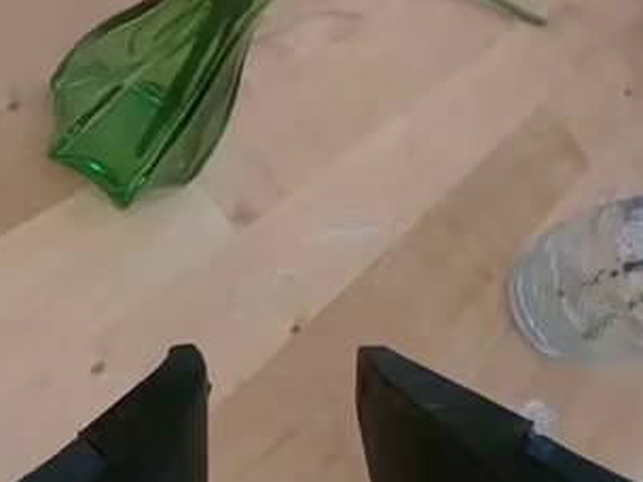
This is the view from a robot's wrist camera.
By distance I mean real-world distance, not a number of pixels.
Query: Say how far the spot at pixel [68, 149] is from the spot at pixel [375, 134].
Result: Approximately 16.3 cm.
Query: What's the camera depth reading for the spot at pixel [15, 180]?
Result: Approximately 23.2 cm.
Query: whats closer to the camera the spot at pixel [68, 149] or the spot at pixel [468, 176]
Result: The spot at pixel [68, 149].
